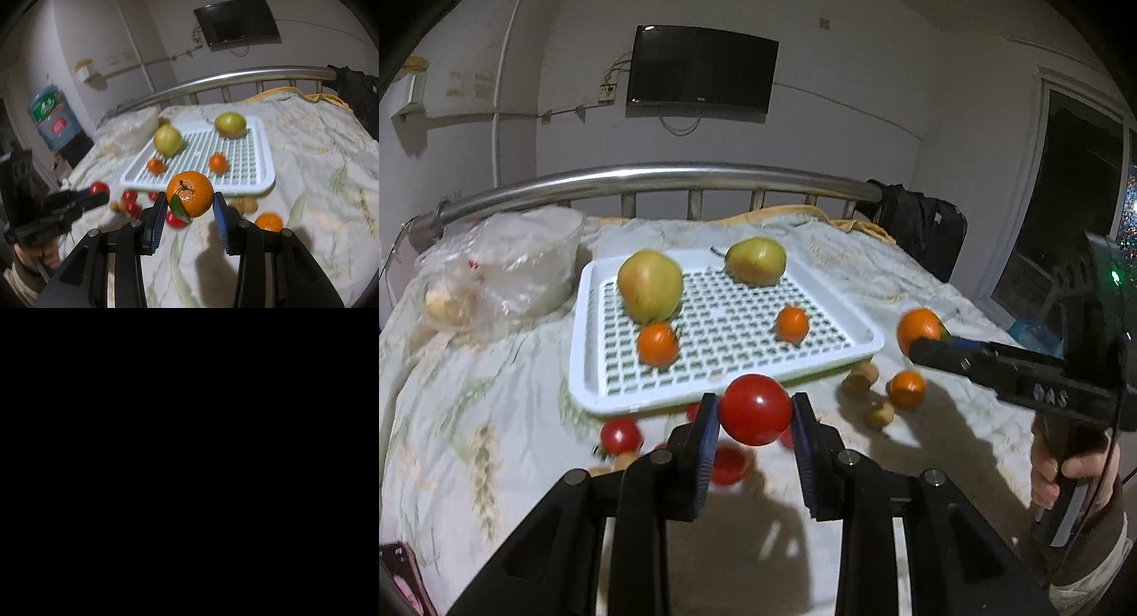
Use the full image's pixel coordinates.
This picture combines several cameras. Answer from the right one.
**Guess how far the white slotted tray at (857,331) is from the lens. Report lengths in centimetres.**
Around 33.3 cm

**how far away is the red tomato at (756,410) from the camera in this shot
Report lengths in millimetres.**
Around 104 mm

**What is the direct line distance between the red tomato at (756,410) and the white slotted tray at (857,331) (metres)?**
Around 0.262 m

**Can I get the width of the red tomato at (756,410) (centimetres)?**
Around 2.8 cm

